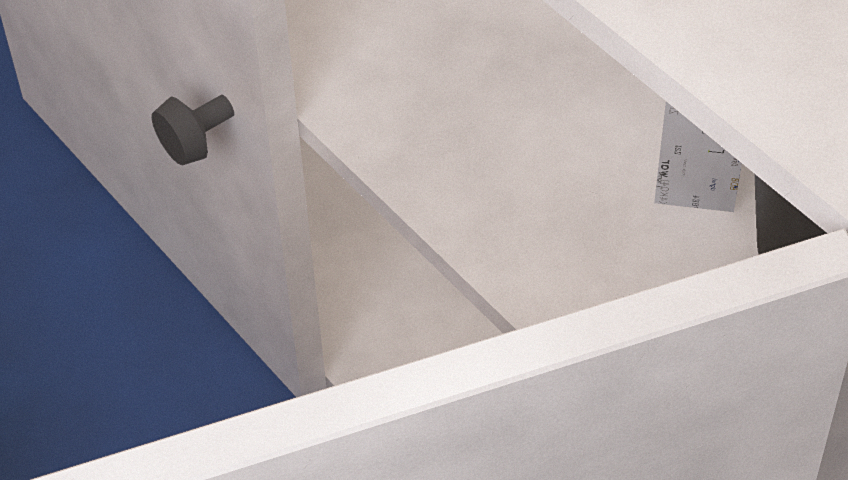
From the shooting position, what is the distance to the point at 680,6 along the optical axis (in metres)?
0.513

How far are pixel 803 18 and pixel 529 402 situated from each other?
0.142m

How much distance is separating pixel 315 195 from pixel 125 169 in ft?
0.316

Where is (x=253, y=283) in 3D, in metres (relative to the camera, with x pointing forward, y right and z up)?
(0.831, -0.076, -0.019)

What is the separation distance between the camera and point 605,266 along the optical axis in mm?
679

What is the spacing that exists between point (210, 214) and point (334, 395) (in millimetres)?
406

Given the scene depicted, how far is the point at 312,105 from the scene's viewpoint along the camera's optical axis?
28.86 inches

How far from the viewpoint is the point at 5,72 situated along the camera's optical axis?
100.7 cm

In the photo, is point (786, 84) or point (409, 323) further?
point (409, 323)

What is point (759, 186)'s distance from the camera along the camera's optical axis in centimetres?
64.4

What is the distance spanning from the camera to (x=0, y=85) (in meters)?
1.001

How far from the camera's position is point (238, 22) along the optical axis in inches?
27.01

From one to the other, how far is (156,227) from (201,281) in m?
0.039

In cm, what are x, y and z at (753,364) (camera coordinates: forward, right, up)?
(46.9, 8.3, -3.1)

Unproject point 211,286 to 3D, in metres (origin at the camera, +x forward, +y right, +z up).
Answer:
(0.886, -0.101, -0.022)

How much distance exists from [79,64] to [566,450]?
1.552ft

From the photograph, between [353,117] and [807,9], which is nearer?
[807,9]

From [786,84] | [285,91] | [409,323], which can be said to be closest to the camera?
[786,84]

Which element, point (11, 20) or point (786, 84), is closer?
point (786, 84)

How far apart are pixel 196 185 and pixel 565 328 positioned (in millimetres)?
406

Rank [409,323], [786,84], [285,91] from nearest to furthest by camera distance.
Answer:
[786,84] < [285,91] < [409,323]

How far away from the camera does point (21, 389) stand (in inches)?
34.46

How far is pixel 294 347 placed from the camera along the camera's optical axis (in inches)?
32.66
